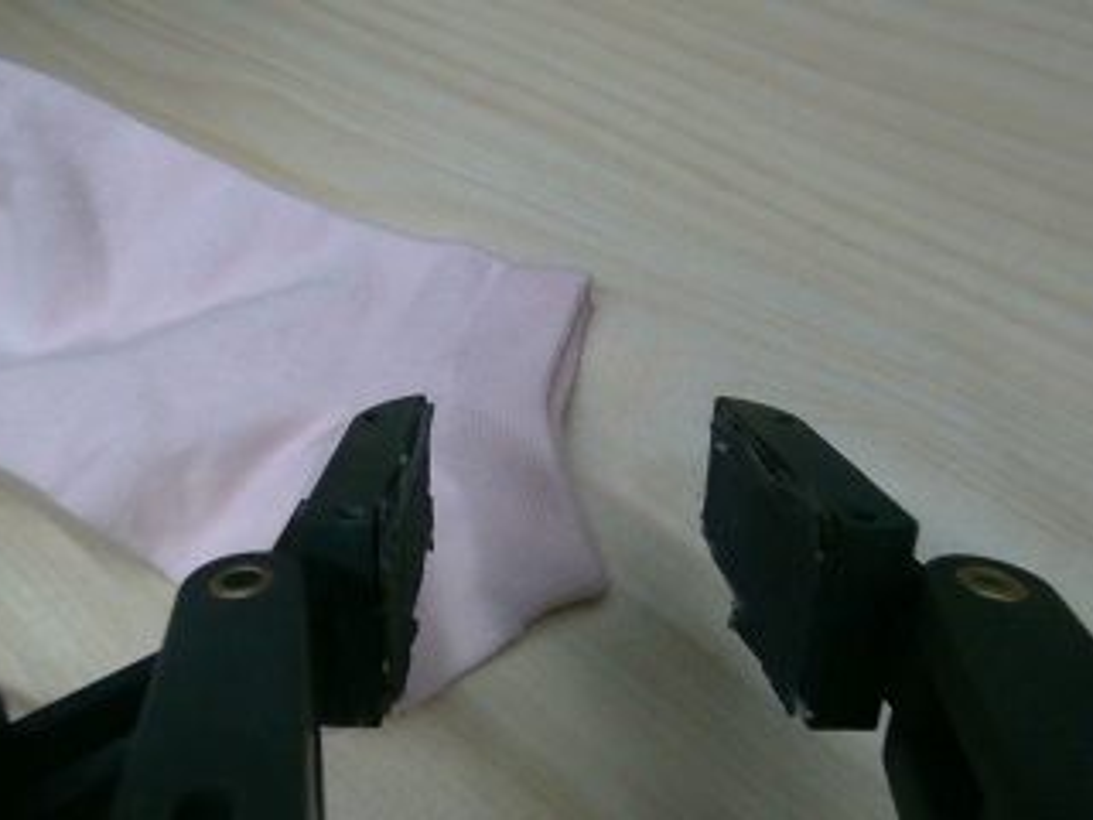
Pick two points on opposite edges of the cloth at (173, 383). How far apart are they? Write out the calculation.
Actual span ≈ 7.9 cm
Opposite edges: (117, 536), (250, 177)
Apparent span = √((250 - 117)² + (536 - 177)²) = 383 px
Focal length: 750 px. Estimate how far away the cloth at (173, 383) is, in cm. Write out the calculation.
Depth = focal length · actual span / apparent span = 750 · 7.9 / 383 = 15.5 cm
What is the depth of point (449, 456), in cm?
13.7
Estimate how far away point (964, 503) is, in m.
0.12
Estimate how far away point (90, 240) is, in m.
0.16
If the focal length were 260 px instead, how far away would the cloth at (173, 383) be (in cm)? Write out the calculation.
Depth = focal length · actual span / apparent span = 260 · 7.9 / 383 = 5.4 cm
